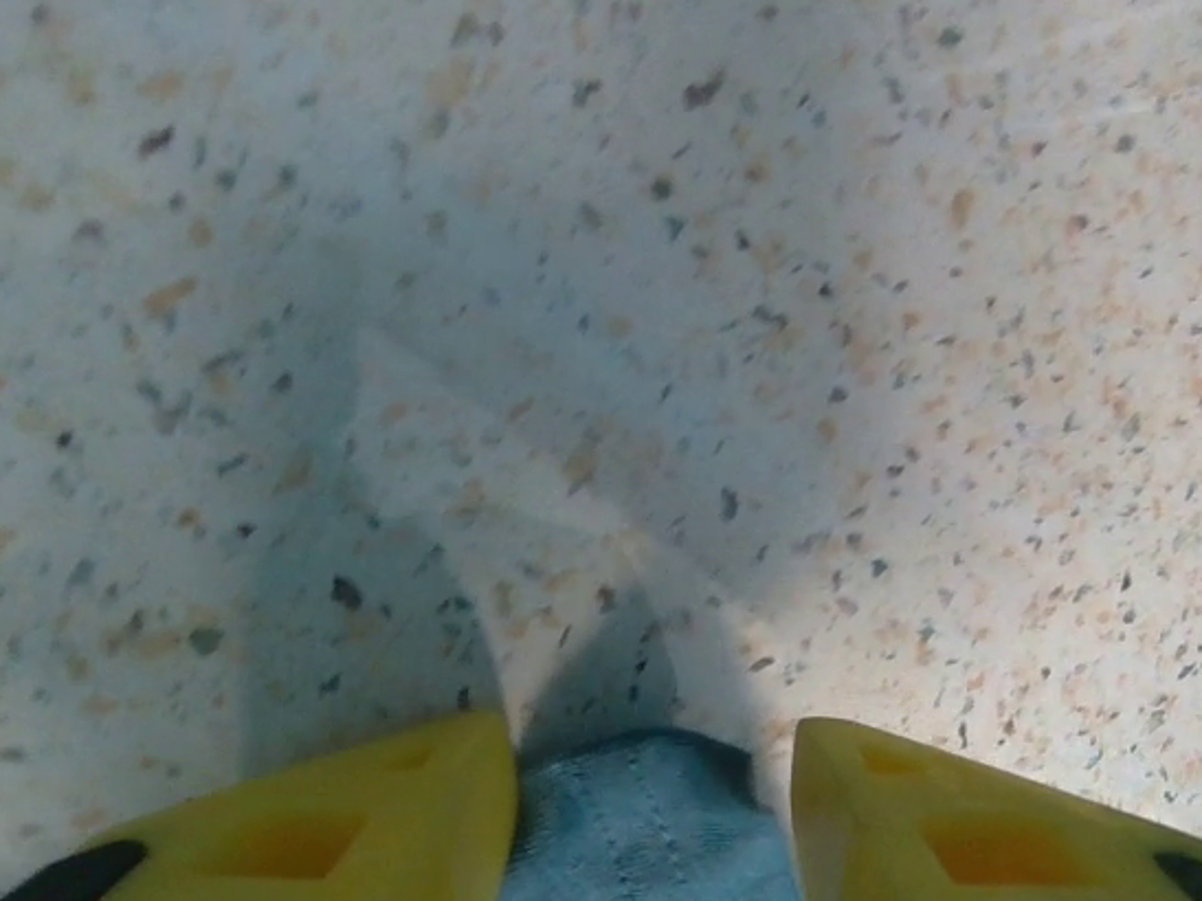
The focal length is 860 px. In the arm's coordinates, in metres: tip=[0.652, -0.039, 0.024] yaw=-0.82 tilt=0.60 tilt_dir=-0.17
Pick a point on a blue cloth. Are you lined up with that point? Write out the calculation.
Blue cloth: pixel (649, 864)
Spot straight below the gripper: (629, 745)
Offset right in the picture ~ 0.001 m
Offset up in the picture ~ -0.013 m
Picture right, in the arm's axes = (cos(yaw), sin(yaw)) = (cos(-0.82), sin(-0.82)) = (0.682, -0.731)
Picture up, in the arm's axes = (-sin(yaw), cos(yaw)) = (0.731, 0.682)
Move = offset right * picture right + offset up * picture up = 0.001 * (0.682, -0.731) + (-0.013) * (0.731, 0.682) = (-0.009, -0.010) m
Goal = tip + move = (0.652, -0.039) + (-0.009, -0.010) = (0.643, -0.049) m
Length of the move = sqrt((-0.009)**2 + (-0.010)**2) = 0.013 m
Lined up (within 0.02 m)? 0.013 < 0.02, so yes
